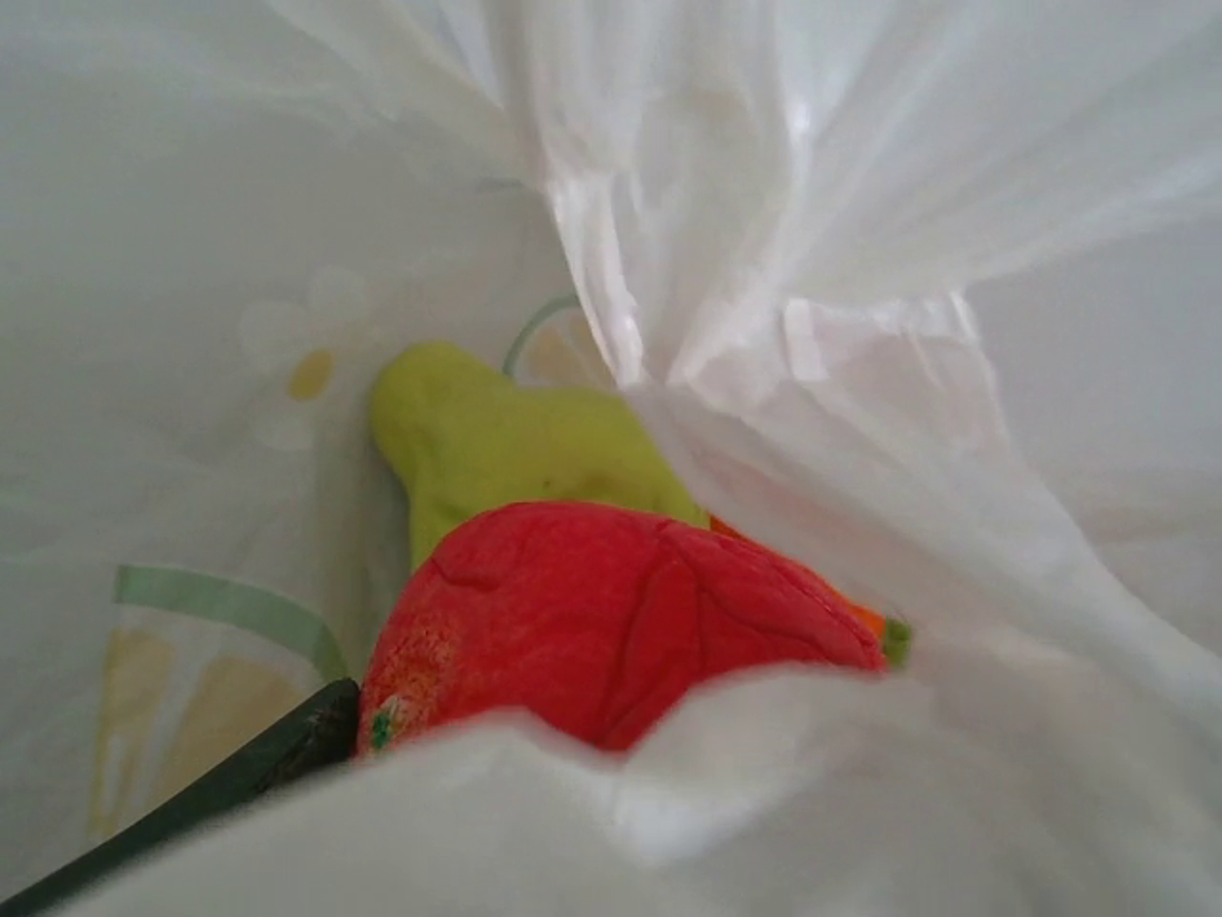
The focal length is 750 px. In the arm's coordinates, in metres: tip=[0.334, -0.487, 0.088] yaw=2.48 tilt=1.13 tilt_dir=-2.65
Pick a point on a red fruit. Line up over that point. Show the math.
Red fruit: pixel (611, 621)
Where the gripper would land: (619, 719)
Gap right in the image: about -0.013 m
Gap up in the image: about 0.007 m
Image right, in the arm's axes = (cos(yaw), sin(yaw)) = (cos(2.48), sin(2.48)) = (-0.789, 0.614)
Image up, in the arm's axes = (-sin(yaw), cos(yaw)) = (-0.614, -0.789)
Move = gap right * image right + gap up * image up = -0.013 * (-0.789, 0.614) + 0.007 * (-0.614, -0.789) = (0.006, -0.014) m
Goal = tip + move = (0.334, -0.487) + (0.006, -0.014) = (0.340, -0.501) m
Length of the move = sqrt(0.006^2 + (-0.014)^2) = 0.015 m
Lined up already (within 0.02 m)? 0.015 < 0.02, so yes
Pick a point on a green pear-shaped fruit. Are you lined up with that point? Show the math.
Green pear-shaped fruit: pixel (506, 451)
Where the gripper would land: (619, 719)
Gap right in the image: about 0.002 m
Gap up in the image: about 0.055 m
Image right, in the arm's axes = (cos(yaw), sin(yaw)) = (cos(2.48), sin(2.48)) = (-0.789, 0.614)
Image up, in the arm's axes = (-sin(yaw), cos(yaw)) = (-0.614, -0.789)
Move = gap right * image right + gap up * image up = 0.002 * (-0.789, 0.614) + 0.055 * (-0.614, -0.789) = (-0.035, -0.042) m
Goal = tip + move = (0.334, -0.487) + (-0.035, -0.042) = (0.299, -0.529) m
Length of the move = sqrt((-0.035)^2 + (-0.042)^2) = 0.055 m
Lined up (within 0.02 m)? 0.055 >= 0.02, so no
